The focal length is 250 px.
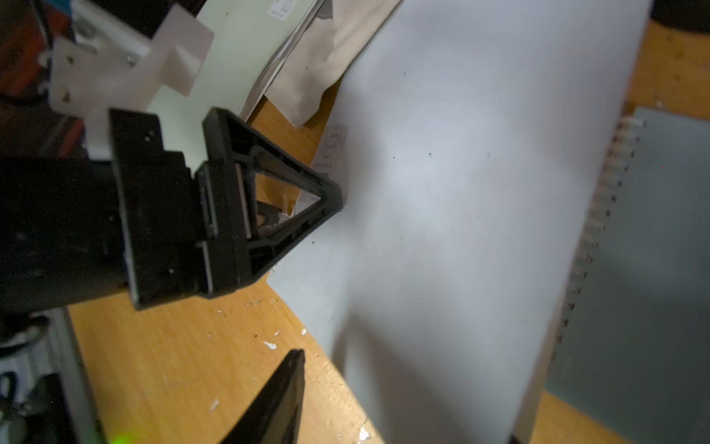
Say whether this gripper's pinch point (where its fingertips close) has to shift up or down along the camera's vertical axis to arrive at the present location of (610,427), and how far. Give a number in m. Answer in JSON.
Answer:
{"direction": "down", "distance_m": 0.042}

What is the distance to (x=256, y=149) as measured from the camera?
11.3 centimetres

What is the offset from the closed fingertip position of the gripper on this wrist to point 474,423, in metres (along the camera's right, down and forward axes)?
(0.028, -0.004, -0.034)

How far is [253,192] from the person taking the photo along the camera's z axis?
0.112m

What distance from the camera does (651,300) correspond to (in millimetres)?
122

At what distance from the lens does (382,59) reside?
187mm

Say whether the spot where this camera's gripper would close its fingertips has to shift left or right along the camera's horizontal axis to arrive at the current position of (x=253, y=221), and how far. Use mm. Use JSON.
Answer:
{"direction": "left", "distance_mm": 48}

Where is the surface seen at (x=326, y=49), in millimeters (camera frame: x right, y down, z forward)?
(-28, -141, 219)

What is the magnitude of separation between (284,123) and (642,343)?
27.1 centimetres

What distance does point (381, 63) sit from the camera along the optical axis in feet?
0.613

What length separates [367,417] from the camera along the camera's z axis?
0.156 m

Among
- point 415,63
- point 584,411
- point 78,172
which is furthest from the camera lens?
point 415,63

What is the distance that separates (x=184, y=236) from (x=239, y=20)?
0.288 meters

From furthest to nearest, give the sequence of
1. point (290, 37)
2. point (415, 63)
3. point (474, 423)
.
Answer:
point (290, 37)
point (415, 63)
point (474, 423)

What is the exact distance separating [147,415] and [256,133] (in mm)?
270

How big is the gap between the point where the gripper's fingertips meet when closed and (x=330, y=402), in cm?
9.6

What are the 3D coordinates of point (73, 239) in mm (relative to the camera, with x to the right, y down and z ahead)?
(-95, 6, 83)

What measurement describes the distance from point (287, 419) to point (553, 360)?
13.8 cm

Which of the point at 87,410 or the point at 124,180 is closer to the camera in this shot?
the point at 124,180

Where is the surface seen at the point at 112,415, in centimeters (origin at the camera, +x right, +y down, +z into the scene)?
(-23.7, 17.5, 23.9)

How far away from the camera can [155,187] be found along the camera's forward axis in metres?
0.092

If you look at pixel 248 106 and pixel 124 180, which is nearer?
pixel 124 180

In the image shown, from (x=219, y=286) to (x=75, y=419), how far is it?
0.320 meters

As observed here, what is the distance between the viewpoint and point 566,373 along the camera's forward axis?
12.8 cm

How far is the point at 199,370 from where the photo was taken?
21.1cm

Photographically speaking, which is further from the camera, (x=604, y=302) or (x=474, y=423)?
(x=604, y=302)

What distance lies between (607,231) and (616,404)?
79mm
